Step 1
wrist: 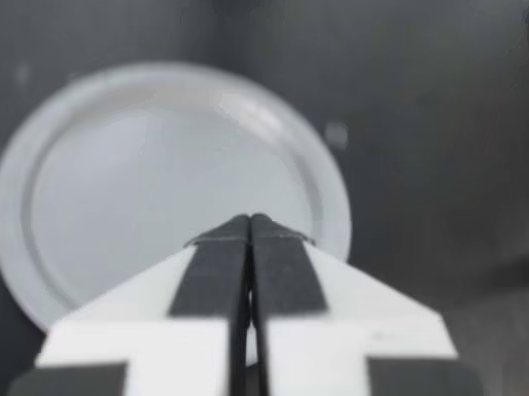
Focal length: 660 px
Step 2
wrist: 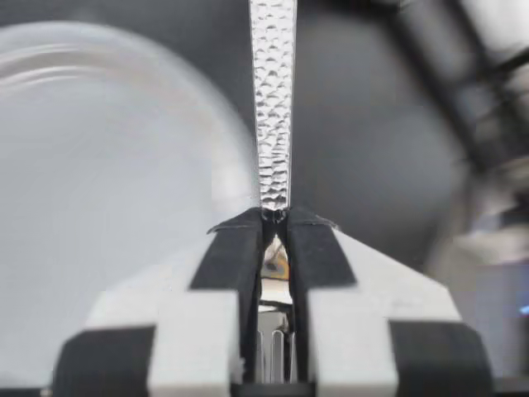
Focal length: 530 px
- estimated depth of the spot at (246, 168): 17 inches
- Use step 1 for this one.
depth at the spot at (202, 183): 20 inches
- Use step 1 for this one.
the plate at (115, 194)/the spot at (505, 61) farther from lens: the spot at (505, 61)
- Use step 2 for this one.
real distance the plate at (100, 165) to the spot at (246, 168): 5 inches
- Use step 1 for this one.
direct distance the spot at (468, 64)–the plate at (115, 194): 14 inches
